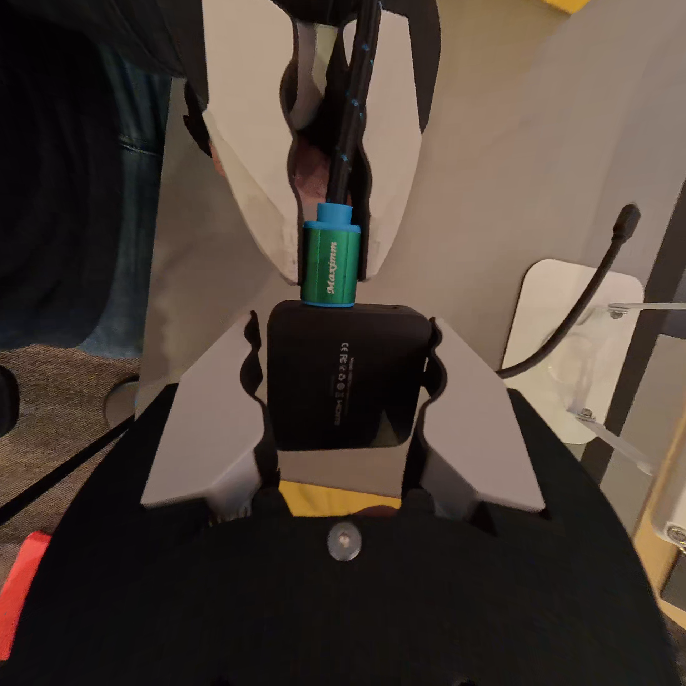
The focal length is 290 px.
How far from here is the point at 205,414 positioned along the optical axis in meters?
0.08

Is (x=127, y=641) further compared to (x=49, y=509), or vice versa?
(x=49, y=509)

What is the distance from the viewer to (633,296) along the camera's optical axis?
36.3cm

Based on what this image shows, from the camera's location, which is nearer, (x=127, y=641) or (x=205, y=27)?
(x=127, y=641)

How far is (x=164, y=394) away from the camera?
84 mm

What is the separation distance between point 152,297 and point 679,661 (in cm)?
308.3

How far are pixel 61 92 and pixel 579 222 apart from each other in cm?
52.9

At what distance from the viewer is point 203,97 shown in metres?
0.08

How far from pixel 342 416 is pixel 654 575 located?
31.0cm

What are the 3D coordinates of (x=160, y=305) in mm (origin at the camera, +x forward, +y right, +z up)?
(298, -189, 39)

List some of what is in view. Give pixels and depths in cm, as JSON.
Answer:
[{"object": "green HDMI plug", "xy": [330, 263], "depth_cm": 9.5}, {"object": "black switch", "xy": [345, 378], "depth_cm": 10.6}]

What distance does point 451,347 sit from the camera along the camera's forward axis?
10.6cm

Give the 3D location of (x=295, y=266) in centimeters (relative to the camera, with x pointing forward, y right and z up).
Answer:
(9.4, -1.6, 2.5)

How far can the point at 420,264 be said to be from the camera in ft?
1.07

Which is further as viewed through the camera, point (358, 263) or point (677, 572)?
point (677, 572)

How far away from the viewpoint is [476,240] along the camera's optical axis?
32.9cm

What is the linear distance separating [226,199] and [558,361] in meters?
0.42

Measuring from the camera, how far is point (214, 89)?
8.4cm
